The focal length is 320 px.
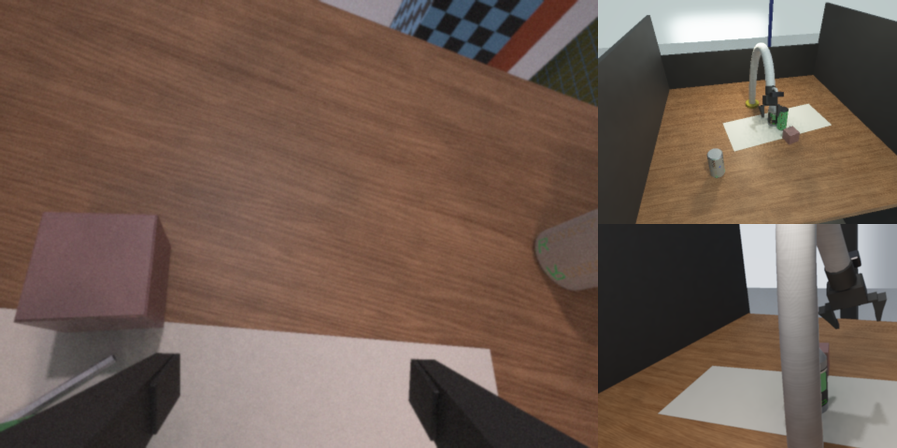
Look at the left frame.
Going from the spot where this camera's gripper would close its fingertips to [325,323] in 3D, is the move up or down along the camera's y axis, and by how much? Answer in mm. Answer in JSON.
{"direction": "down", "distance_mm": 30}

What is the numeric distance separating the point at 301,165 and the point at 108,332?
20.8 centimetres

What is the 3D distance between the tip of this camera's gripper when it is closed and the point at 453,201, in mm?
292

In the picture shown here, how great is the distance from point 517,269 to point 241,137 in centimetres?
30.4

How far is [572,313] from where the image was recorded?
0.310 meters

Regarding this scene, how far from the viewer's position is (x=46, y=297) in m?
0.164

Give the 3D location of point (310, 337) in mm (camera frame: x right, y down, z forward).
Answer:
(8, 88, 245)

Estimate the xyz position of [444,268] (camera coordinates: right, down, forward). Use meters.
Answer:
(0.137, 0.042, 0.298)

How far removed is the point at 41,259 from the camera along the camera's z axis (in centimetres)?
17.0

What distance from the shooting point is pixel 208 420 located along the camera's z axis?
209mm

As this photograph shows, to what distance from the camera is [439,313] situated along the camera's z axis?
0.278 m

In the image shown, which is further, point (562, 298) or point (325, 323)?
point (562, 298)

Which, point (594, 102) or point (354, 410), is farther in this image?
point (594, 102)

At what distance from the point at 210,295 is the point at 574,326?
13.43 inches

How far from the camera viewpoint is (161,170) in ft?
0.895

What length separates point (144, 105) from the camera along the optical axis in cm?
29.5

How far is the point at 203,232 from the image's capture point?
0.851 ft

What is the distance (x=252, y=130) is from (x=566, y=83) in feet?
3.820

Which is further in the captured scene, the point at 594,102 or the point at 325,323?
the point at 594,102

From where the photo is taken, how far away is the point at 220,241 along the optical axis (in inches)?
10.21

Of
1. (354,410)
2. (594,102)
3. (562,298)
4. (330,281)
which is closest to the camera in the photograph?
(354,410)

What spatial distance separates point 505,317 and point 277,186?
0.242 metres

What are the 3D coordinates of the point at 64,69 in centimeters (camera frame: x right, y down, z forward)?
(-21.6, -14.3, 29.1)

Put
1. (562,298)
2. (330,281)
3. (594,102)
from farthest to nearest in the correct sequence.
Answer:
(594,102), (562,298), (330,281)

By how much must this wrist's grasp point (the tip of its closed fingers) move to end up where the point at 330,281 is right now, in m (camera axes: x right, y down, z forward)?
(0.029, -0.001, 0.165)

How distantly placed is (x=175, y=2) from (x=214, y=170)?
226mm
